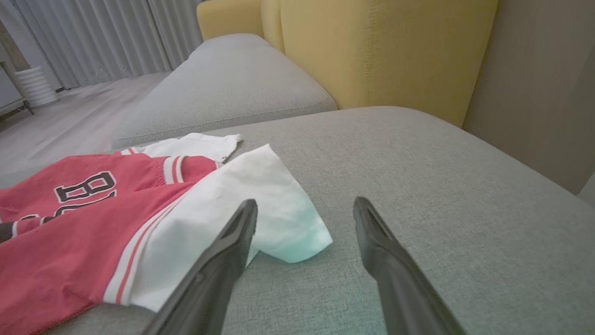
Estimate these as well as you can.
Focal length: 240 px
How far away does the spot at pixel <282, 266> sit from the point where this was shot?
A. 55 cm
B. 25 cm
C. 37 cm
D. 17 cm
D.
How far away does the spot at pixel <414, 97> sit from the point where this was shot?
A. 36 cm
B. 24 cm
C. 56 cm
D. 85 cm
C.
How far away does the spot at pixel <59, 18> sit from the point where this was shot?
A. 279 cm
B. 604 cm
A.
